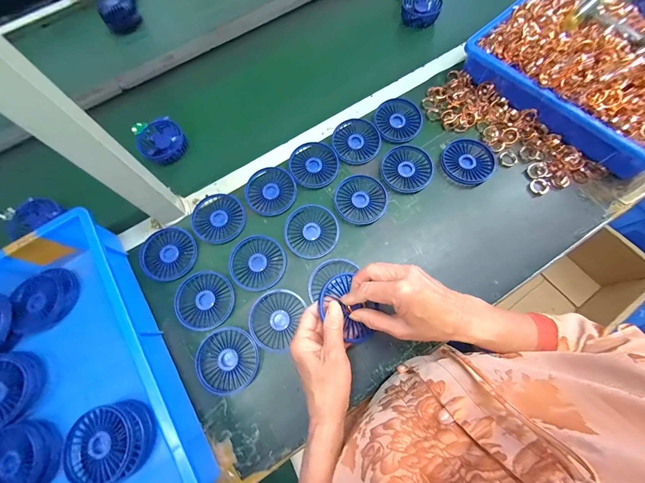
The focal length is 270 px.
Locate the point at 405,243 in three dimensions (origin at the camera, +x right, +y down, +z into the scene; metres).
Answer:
(0.135, 0.003, 0.443)

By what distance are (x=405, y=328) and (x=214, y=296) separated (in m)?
0.286

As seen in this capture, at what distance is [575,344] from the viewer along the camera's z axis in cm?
29.4

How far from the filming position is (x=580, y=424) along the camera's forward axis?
195 mm

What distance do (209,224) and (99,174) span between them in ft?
0.519

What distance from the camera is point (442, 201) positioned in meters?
0.467

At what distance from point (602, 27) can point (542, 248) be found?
354 mm

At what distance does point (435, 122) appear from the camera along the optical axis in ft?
1.655

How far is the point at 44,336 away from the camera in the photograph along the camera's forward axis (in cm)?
40.8

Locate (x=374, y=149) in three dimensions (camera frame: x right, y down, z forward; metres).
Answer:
(0.094, -0.166, 0.490)

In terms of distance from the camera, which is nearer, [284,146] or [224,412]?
[224,412]

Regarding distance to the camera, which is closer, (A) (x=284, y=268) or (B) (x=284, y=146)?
(A) (x=284, y=268)

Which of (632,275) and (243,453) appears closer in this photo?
(243,453)

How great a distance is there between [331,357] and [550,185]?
45.9cm

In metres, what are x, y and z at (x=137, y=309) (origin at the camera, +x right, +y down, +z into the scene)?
(-0.264, 0.096, 0.388)

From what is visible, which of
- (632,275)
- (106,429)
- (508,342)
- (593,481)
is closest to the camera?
(593,481)

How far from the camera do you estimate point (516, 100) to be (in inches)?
19.37

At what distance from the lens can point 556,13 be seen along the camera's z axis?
469mm

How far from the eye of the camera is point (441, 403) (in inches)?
9.73

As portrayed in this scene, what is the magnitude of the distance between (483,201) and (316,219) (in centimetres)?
28.8

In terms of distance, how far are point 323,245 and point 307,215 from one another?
57 millimetres

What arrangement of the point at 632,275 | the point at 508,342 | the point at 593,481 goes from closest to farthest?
the point at 593,481
the point at 508,342
the point at 632,275

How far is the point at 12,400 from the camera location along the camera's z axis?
363 millimetres
